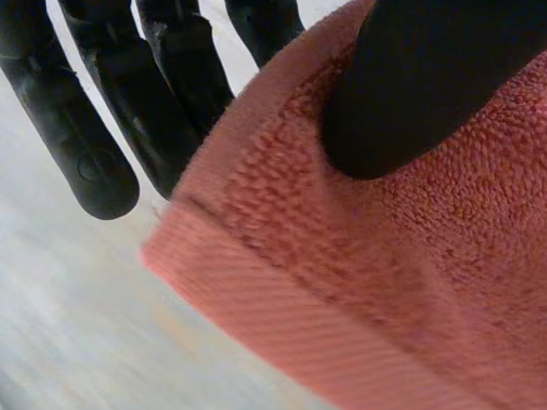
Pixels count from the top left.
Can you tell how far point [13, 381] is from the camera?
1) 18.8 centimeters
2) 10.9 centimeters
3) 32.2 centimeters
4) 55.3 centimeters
4
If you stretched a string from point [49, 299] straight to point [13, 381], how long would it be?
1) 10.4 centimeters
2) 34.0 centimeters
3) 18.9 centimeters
1
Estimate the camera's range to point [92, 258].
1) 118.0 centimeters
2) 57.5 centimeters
2
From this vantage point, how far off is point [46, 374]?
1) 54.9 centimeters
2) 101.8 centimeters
1
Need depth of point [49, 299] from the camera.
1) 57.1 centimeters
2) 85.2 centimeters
1
